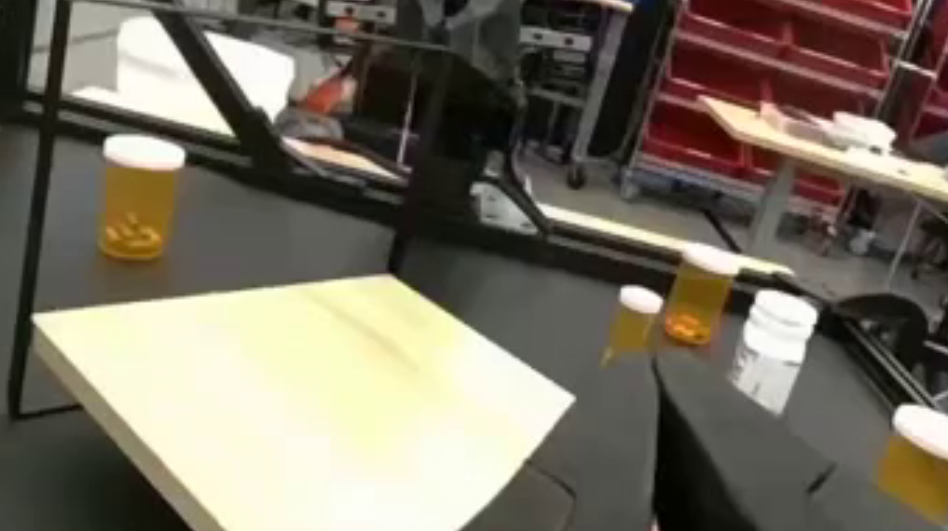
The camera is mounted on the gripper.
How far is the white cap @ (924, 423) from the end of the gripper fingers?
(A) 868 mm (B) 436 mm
B
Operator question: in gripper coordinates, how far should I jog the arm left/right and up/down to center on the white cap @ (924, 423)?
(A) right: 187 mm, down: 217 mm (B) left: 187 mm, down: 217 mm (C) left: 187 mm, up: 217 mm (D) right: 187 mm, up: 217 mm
A
